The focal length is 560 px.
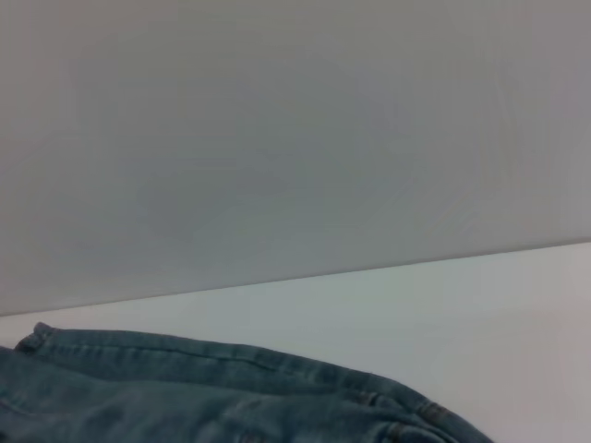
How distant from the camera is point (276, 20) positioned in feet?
1.055

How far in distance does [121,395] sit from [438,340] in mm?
229

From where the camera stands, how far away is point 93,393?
42.0 centimetres

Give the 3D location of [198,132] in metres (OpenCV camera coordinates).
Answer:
(-0.071, -0.062, 0.386)

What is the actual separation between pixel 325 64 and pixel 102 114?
0.174 meters

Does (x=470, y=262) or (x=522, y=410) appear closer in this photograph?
(x=522, y=410)

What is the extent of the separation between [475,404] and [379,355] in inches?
2.69

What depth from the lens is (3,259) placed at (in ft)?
1.811

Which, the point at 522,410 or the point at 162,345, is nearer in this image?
the point at 522,410

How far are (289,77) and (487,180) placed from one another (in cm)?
13.6

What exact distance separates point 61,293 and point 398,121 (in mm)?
392

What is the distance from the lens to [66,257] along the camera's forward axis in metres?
0.519

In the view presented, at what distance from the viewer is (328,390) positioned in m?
0.333

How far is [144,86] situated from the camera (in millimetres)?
376

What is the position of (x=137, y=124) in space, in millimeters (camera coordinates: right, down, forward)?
(-116, -70, 397)

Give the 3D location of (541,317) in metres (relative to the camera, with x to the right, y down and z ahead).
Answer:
(0.134, 0.053, 0.316)

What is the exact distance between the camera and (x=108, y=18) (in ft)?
1.162

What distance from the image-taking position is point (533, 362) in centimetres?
29.3

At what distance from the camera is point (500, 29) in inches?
11.40

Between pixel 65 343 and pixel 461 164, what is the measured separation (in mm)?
378

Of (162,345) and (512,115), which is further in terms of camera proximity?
(162,345)
